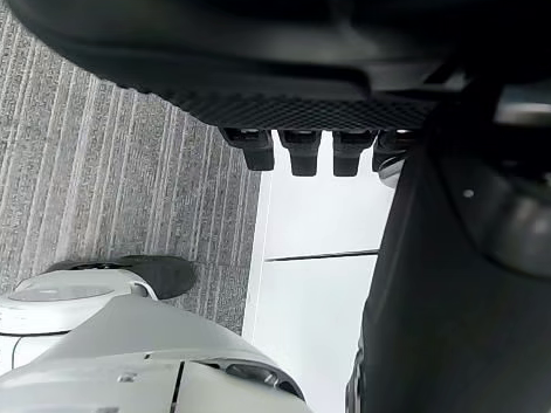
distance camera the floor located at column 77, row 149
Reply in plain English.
The distance between the lens and the floor located at column 77, row 149 is 58.5 cm.
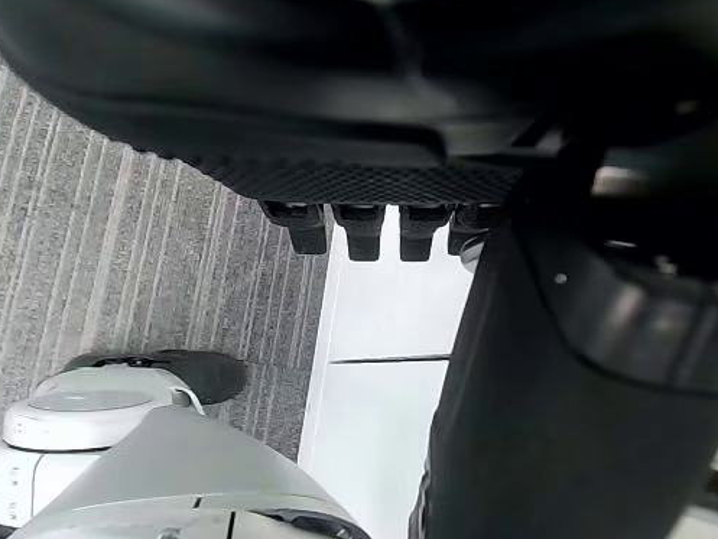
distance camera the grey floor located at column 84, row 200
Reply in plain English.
The distance between the lens and the grey floor located at column 84, row 200 is 57.5 cm.
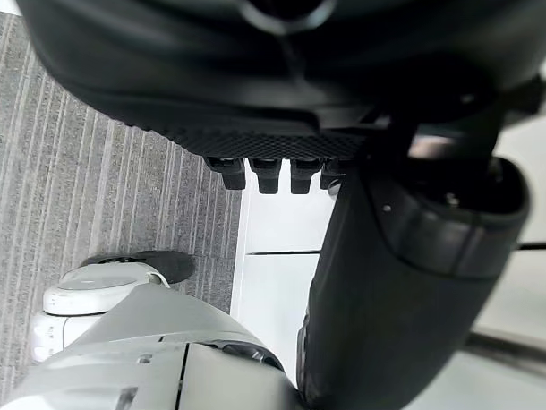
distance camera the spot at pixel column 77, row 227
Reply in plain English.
The distance between the lens and the spot at pixel column 77, row 227 is 53.1 cm.
